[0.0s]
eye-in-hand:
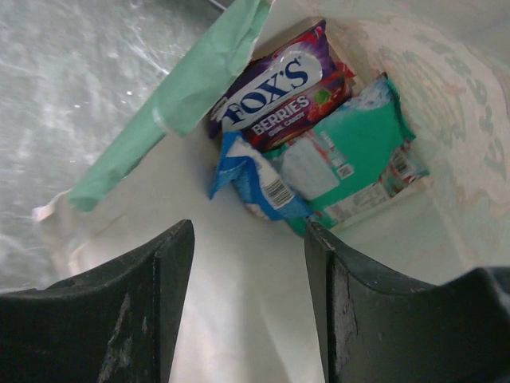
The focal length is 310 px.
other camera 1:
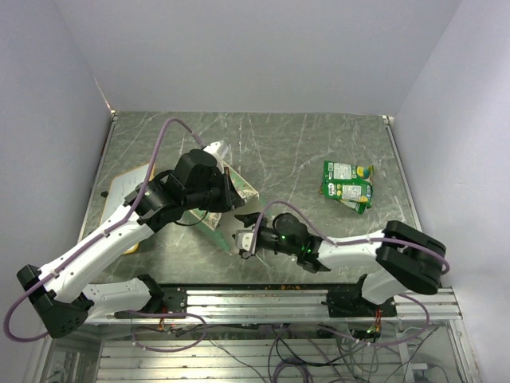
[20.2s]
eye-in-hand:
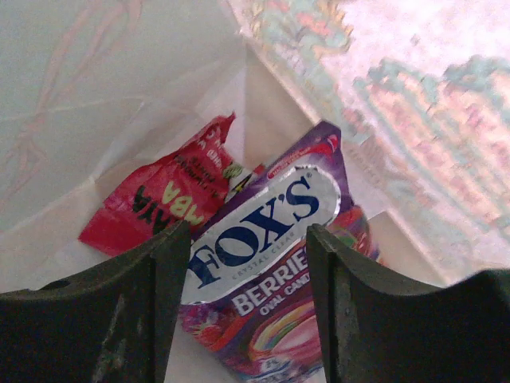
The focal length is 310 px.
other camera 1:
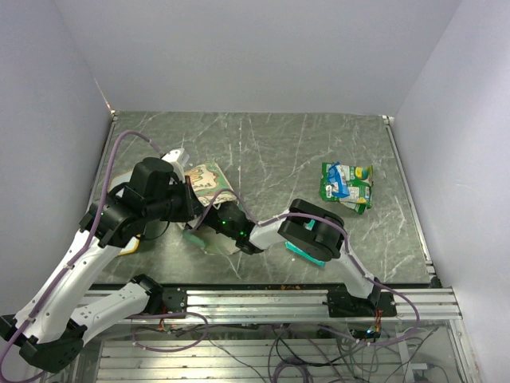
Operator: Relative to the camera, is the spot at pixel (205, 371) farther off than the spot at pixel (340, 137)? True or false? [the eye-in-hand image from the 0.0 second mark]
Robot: False
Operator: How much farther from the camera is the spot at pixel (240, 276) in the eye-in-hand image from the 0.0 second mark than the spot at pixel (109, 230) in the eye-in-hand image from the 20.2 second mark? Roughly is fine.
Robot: 10 cm
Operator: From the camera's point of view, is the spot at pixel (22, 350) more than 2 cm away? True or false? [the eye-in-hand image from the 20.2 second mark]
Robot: True
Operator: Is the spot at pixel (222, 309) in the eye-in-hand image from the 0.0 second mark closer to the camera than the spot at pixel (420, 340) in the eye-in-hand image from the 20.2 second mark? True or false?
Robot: False
